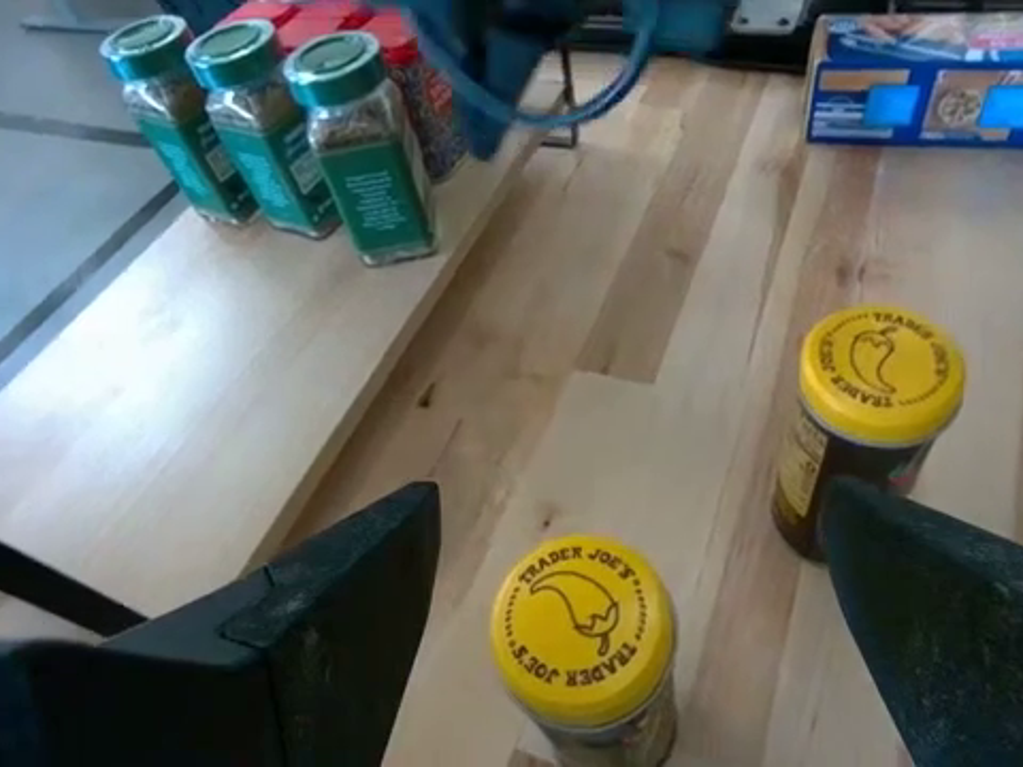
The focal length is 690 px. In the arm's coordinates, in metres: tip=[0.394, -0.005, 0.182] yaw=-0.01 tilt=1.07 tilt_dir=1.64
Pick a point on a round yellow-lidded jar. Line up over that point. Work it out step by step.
Round yellow-lidded jar: at (582, 638)
Where the gripper would land: (642, 677)
Gap right in the picture ≈ -0.014 m
Gap up in the picture ≈ 0.009 m
Picture right, in the arm's axes = (cos(yaw), sin(yaw)) = (cos(-0.01), sin(-0.01)) = (1.000, -0.010)
Picture up, in the arm's axes = (-sin(yaw), cos(yaw)) = (0.010, 1.000)
Move = gap right × picture right + gap up × picture up = -0.014 × (1.000, -0.010) + 0.009 × (0.010, 1.000) = (-0.014, 0.009) m
Goal = tip + move = (0.394, -0.005) + (-0.014, 0.009) = (0.380, 0.004) m
Distance to move = √((-0.014)² + 0.009²) = 0.017 m
Lined up to begin with (within 0.02 m)? 0.017 < 0.02, so yes
